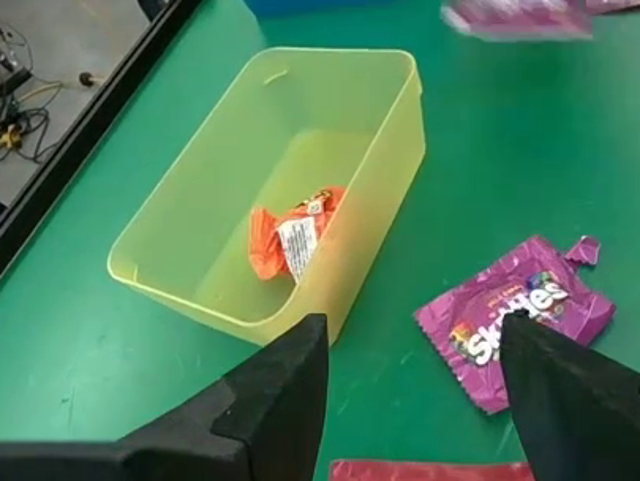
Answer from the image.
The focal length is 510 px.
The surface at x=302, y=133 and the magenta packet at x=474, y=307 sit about 200 millimetres from each other.
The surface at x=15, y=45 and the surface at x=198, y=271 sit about 3381 millimetres from each other.
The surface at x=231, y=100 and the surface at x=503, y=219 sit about 189 millimetres from each other.
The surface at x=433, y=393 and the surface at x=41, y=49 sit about 3302 millimetres from each other.
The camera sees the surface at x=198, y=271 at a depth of 340 millimetres.
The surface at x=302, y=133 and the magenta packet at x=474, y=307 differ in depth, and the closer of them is the magenta packet at x=474, y=307.
